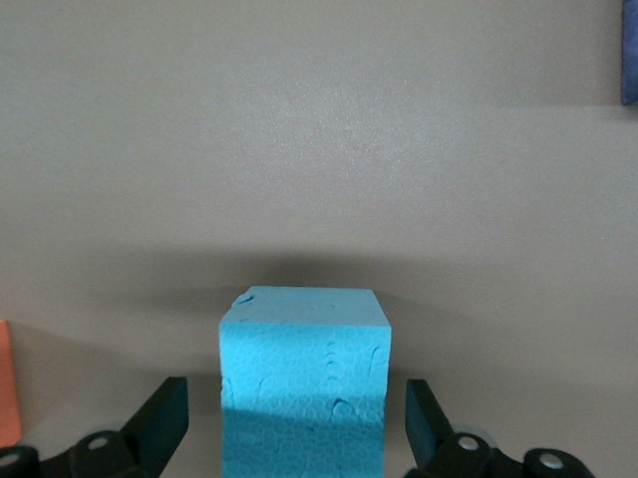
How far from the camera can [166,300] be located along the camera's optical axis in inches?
7.45

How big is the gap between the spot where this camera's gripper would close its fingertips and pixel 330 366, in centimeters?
4.2

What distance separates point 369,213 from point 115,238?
0.405ft

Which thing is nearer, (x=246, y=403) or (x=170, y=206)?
(x=246, y=403)

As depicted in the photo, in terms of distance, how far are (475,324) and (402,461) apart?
81mm

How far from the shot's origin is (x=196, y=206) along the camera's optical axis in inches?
7.28

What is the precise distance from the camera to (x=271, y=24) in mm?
177

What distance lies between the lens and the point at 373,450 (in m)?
0.134

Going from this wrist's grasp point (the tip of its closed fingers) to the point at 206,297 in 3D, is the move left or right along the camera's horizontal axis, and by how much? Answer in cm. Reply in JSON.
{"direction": "left", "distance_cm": 4.6}

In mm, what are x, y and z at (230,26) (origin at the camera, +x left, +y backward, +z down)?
(42, -177, -100)

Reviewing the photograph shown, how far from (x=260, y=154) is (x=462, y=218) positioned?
0.332 ft

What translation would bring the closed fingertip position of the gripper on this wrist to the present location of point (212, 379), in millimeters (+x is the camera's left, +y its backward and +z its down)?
(45, -29, 6)

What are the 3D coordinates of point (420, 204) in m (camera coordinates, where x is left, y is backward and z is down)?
(-0.047, -0.186, -0.019)

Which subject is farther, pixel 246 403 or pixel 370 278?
pixel 370 278

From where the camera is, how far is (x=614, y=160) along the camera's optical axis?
0.605 ft

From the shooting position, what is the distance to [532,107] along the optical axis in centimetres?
18.2

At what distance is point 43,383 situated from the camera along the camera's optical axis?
193 millimetres

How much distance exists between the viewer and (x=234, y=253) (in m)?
0.187

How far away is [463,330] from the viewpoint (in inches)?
7.56

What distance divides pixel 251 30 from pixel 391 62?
66 millimetres

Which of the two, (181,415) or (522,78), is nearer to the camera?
(181,415)

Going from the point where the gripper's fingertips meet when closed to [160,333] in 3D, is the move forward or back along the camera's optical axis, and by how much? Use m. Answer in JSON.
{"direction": "forward", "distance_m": 0.026}

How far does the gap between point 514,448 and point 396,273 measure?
11.2 cm

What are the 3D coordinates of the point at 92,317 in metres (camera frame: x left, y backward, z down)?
(0.114, -0.190, 0.037)

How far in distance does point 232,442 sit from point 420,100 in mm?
164
